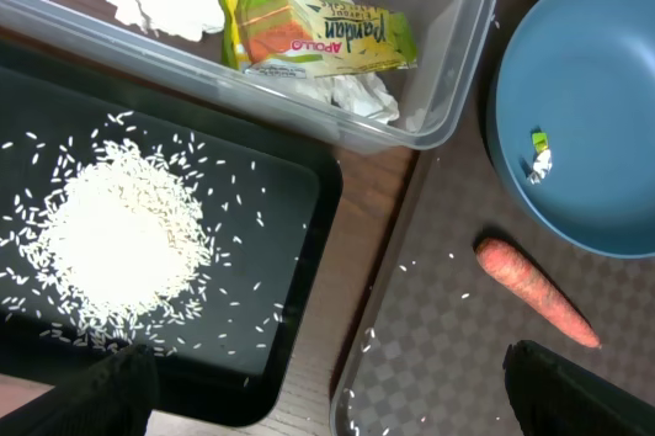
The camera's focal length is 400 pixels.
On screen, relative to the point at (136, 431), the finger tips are higher.
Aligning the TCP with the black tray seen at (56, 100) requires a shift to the left.
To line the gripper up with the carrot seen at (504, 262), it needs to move 12.8 centimeters to the right.
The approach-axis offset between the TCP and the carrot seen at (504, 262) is 17.7 centimeters.
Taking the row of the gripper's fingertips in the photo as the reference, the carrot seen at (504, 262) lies above it.
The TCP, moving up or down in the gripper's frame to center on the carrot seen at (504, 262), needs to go 8.1 centimeters down.
